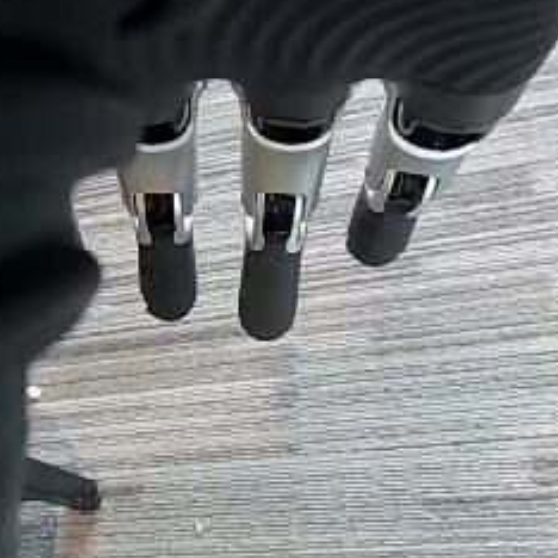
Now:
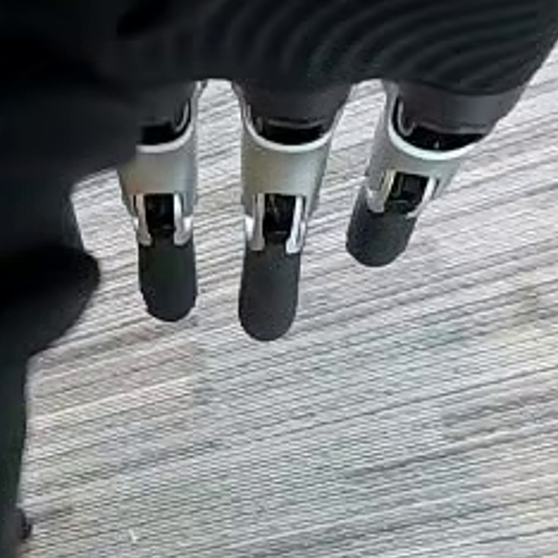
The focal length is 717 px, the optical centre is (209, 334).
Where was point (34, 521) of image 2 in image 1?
[104, 494]
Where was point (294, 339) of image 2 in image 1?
[388, 358]
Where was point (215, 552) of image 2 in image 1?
[278, 555]
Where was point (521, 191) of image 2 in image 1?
out of view
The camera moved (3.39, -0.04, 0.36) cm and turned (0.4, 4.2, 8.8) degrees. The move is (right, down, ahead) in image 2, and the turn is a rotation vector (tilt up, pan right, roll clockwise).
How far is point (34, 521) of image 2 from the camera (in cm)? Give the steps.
Same point in image 1: (104, 494)
Lens distortion: small
Corrected for the turn = (104, 494) rotated by (-0.4, -4.2, -8.8) degrees = (76, 520)
Parallax in x = 76 - 34 = 42 px
Pixels from centre = 76 - 209 = -133 px
Depth = (focal length * move right - pixels from centre * move ahead) / parallax = (717 * 3.39 - (-133) * 0.36) / 42 = (2430.63 - (-47.88)) / 42 = 2478.51 / 42 = 59.0 cm
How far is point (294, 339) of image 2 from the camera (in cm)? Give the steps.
Same point in image 1: (388, 358)
Lens distortion: small
Corrected for the turn = (388, 358) rotated by (-0.4, -4.2, -8.8) degrees = (335, 339)
Parallax in x = 335 - 294 = 41 px
Pixels from centre = 335 - 209 = 126 px
Depth = (focal length * move right - pixels from centre * move ahead) / parallax = (717 * 3.39 - 126 * 0.36) / 41 = (2430.63 - 45.36) / 41 = 2385.27 / 41 = 58.2 cm
